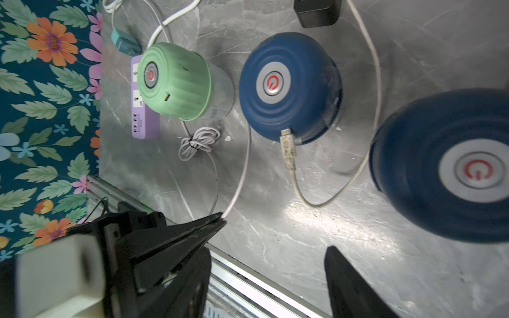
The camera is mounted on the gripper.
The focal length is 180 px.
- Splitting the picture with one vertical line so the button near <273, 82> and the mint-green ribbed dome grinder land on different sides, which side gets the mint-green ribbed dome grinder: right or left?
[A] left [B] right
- [A]
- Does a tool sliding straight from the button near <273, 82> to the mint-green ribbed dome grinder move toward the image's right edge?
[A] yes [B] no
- [B]
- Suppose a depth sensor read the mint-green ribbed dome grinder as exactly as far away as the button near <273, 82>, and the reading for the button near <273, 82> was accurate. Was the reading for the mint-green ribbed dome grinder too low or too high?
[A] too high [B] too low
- [B]
